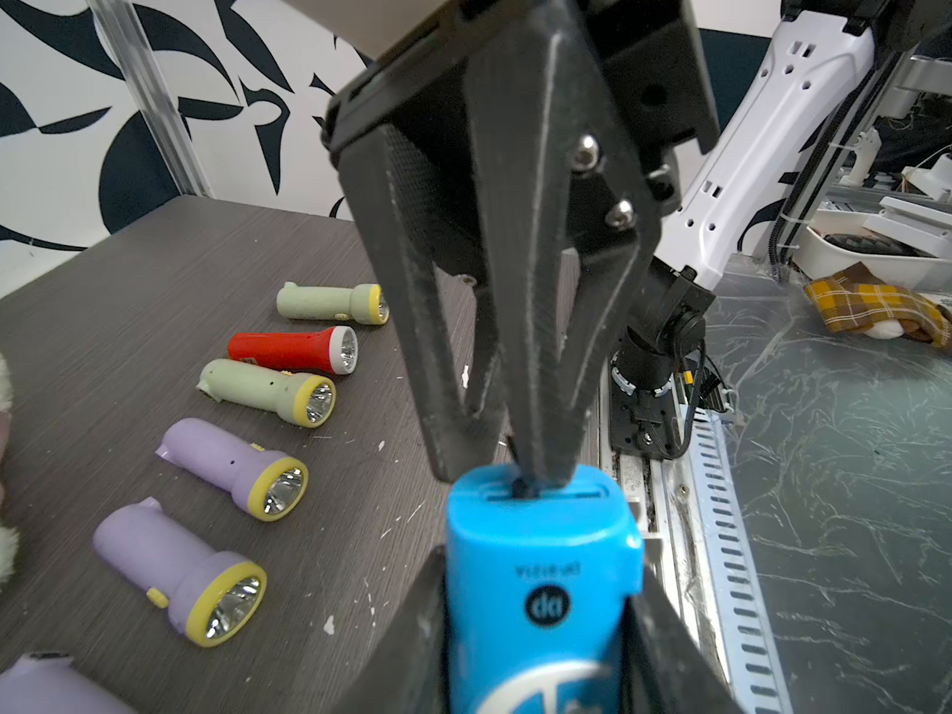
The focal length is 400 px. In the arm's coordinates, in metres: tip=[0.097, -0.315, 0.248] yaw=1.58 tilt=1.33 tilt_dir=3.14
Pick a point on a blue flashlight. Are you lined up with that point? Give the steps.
Blue flashlight: pixel (539, 557)
Going straight down, the gripper lands at: (527, 568)
Offset right in the image ~ -0.001 m
Offset up in the image ~ -0.010 m (measured in the arm's xy plane; from this camera angle, the point appears above the landing spot)
Image right, in the arm's axes = (cos(yaw), sin(yaw)) = (cos(1.58), sin(1.58)) = (-0.009, 1.000)
Image up, in the arm's axes = (-sin(yaw), cos(yaw)) = (-1.000, -0.009)
Move = offset right * image right + offset up * image up = -0.001 * (-0.009, 1.000) + (-0.010) * (-1.000, -0.009) = (0.010, -0.001) m
New position = tip + move = (0.097, -0.315) + (0.010, -0.001) = (0.107, -0.316) m
Length of the move = sqrt(0.010**2 + (-0.001)**2) = 0.010 m
Lined up (within 0.02 m)? 0.010 < 0.02, so yes
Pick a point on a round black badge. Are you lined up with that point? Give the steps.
Round black badge: pixel (548, 606)
Going straight down, the gripper lands at: (527, 568)
Offset right in the image ~ 0.002 m
Offset up in the image ~ -0.015 m
Image right, in the arm's axes = (cos(yaw), sin(yaw)) = (cos(1.58), sin(1.58)) = (-0.009, 1.000)
Image up, in the arm's axes = (-sin(yaw), cos(yaw)) = (-1.000, -0.009)
Move = offset right * image right + offset up * image up = 0.002 * (-0.009, 1.000) + (-0.015) * (-1.000, -0.009) = (0.015, 0.002) m
New position = tip + move = (0.097, -0.315) + (0.015, 0.002) = (0.112, -0.313) m
Length of the move = sqrt(0.015**2 + 0.002**2) = 0.015 m
Lined up (within 0.02 m)? 0.015 < 0.02, so yes
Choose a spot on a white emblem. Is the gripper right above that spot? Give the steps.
White emblem: pixel (540, 685)
Going straight down, the gripper lands at: (527, 568)
Offset right in the image ~ 0.001 m
Offset up in the image ~ -0.023 m
Image right, in the arm's axes = (cos(yaw), sin(yaw)) = (cos(1.58), sin(1.58)) = (-0.009, 1.000)
Image up, in the arm's axes = (-sin(yaw), cos(yaw)) = (-1.000, -0.009)
Move = offset right * image right + offset up * image up = 0.001 * (-0.009, 1.000) + (-0.023) * (-1.000, -0.009) = (0.023, 0.001) m
New position = tip + move = (0.097, -0.315) + (0.023, 0.001) = (0.120, -0.314) m
Length of the move = sqrt(0.023**2 + 0.001**2) = 0.023 m
Lined up (within 0.02 m)? 0.023 >= 0.02, so no
